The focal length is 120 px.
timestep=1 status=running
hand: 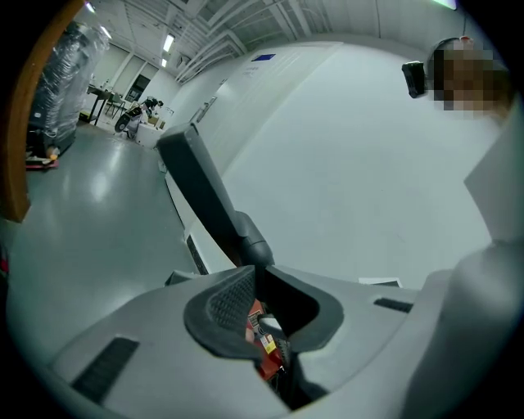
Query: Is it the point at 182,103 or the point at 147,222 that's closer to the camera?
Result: The point at 147,222.
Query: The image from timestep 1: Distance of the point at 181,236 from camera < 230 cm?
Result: Yep
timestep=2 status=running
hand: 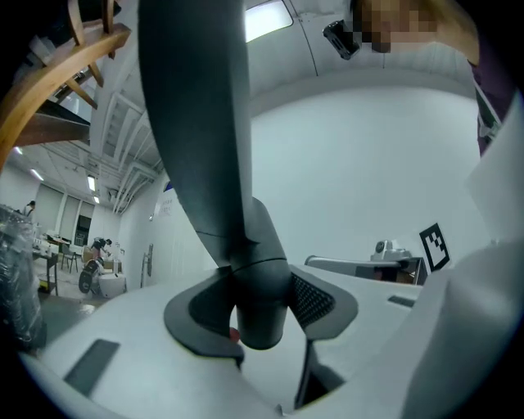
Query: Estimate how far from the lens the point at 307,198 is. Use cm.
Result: Somewhere near 54 cm.
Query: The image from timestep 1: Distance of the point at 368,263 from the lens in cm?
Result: About 34 cm.
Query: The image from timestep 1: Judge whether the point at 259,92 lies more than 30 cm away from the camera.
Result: Yep
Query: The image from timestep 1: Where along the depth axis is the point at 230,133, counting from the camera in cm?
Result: Close to 81 cm.
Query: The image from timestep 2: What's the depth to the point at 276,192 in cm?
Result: It's 62 cm away.
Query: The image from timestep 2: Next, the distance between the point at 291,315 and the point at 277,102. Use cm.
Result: Roughly 144 cm in a straight line.
